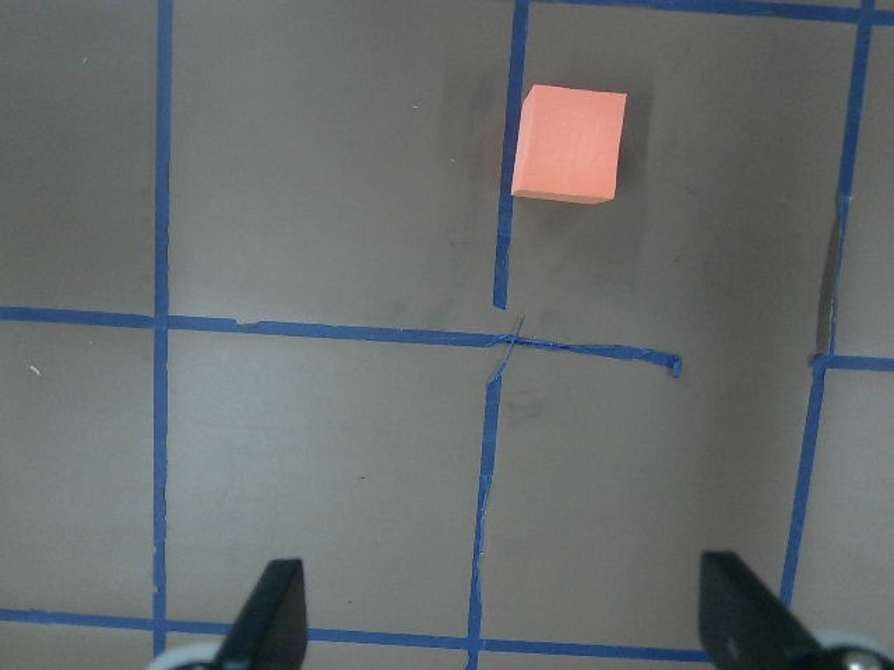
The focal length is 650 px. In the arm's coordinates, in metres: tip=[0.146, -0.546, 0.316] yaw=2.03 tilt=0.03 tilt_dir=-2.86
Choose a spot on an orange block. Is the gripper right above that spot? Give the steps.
Orange block: at (569, 131)
Spot straight below the gripper: (467, 385)
Gap right in the picture ≈ 0.064 m
Gap up in the picture ≈ 0.165 m
Picture right, in the arm's axes = (cos(yaw), sin(yaw)) = (cos(2.03), sin(2.03)) = (-0.443, 0.896)
Picture up, in the arm's axes = (-sin(yaw), cos(yaw)) = (-0.896, -0.443)
Move = gap right × picture right + gap up × picture up = 0.064 × (-0.443, 0.896) + 0.165 × (-0.896, -0.443) = (-0.176, -0.016) m
Target = tip + move = (0.146, -0.546) + (-0.176, -0.016) = (-0.030, -0.562) m
Distance to move = √((-0.176)² + (-0.016)²) = 0.177 m
Lined up (within 0.02 m)? 0.177 ≥ 0.02, so no
